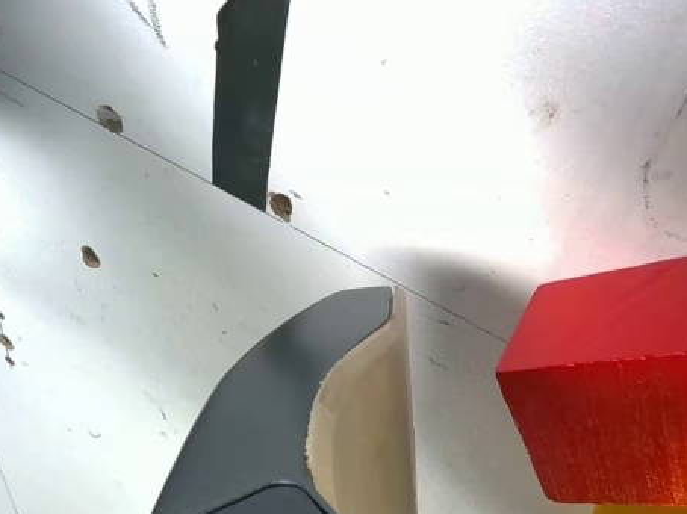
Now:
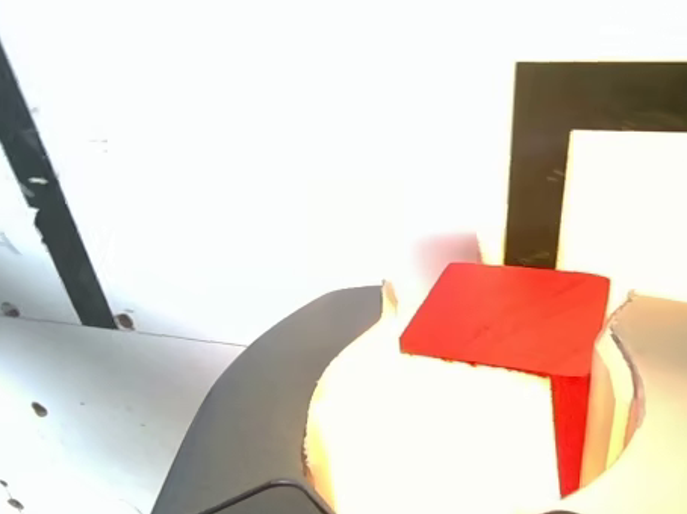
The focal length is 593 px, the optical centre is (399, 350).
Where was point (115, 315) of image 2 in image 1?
[271, 192]
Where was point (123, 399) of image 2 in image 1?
[217, 295]
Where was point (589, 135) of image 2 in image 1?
out of view
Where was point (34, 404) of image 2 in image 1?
[85, 248]
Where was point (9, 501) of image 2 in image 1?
out of view
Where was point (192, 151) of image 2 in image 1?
[565, 13]
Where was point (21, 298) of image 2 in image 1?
[137, 111]
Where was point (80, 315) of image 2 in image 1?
[217, 170]
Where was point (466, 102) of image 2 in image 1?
out of view
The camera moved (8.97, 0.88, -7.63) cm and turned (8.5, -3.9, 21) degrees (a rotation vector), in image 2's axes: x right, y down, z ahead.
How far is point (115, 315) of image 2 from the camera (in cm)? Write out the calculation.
Same point in image 1: (271, 192)
Lens distortion: small
Corrected for the turn = (271, 192) rotated by (-8.5, 3.9, -21) degrees = (284, 330)
Parallax in x = 284 − 115 = 169 px
Pixels from centre = 284 − 399 = -115 px
Depth = (focal length × move right − pixels from centre × move ahead) / parallax = (593 × 8.97 − (-115) × (-7.63)) / 169 = (5319.21 − 877.45) / 169 = 4441.76 / 169 = 26.3 cm
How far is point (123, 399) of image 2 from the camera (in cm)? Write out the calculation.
Same point in image 1: (217, 295)
Lens distortion: small
Corrected for the turn = (217, 295) rotated by (-8.5, 3.9, -21) degrees = (267, 442)
Parallax in x = 267 − 123 = 144 px
Pixels from centre = 267 − 399 = -132 px
Depth = (focal length × move right − pixels from centre × move ahead) / parallax = (593 × 8.97 − (-132) × (-7.63)) / 144 = (5319.21 − 1007.16) / 144 = 4312.05 / 144 = 29.9 cm
